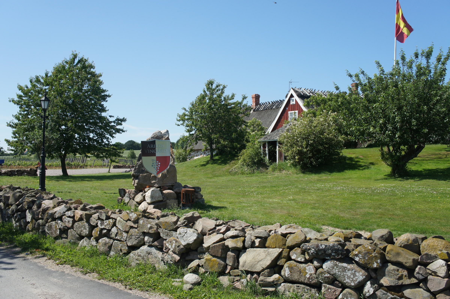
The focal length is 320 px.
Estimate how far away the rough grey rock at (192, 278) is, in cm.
539.5
